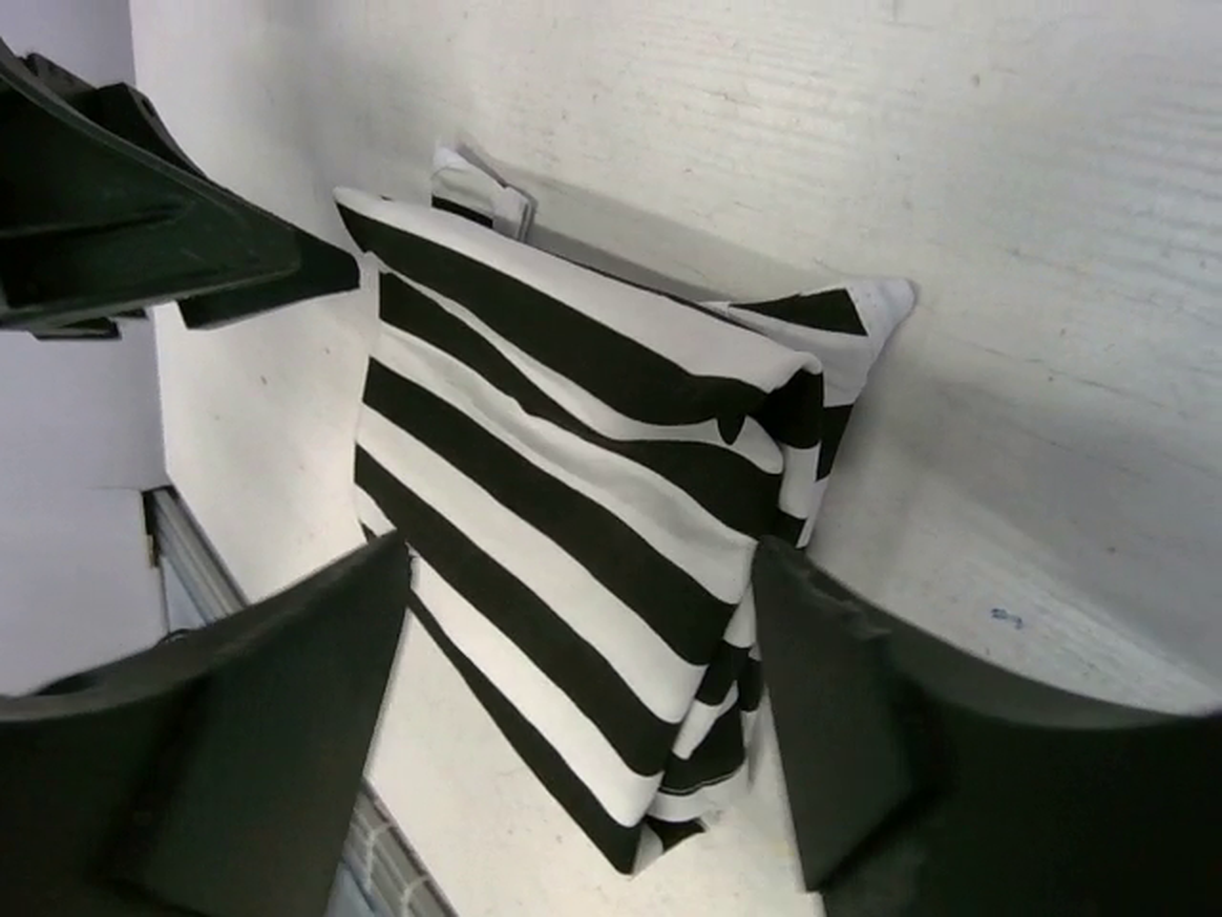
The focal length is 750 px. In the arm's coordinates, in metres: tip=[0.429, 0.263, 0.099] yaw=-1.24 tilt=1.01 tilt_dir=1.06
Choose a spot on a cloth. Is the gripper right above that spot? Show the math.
Cloth: pixel (583, 444)
Where the gripper would land: (741, 508)
Gap right in the picture: about -0.062 m
Gap up in the picture: about 0.008 m
Picture right, in the arm's axes = (cos(yaw), sin(yaw)) = (cos(-1.24), sin(-1.24)) = (0.325, -0.946)
Picture up, in the arm's axes = (-sin(yaw), cos(yaw)) = (0.946, 0.325)
Move = gap right * picture right + gap up * picture up = -0.062 * (0.325, -0.946) + 0.008 * (0.946, 0.325) = (-0.013, 0.061) m
New position = tip + move = (0.429, 0.263) + (-0.013, 0.061) = (0.416, 0.324) m
Length of the move = sqrt((-0.013)^2 + 0.061^2) = 0.062 m
Lined up (within 0.02 m)? 0.062 >= 0.02, so no
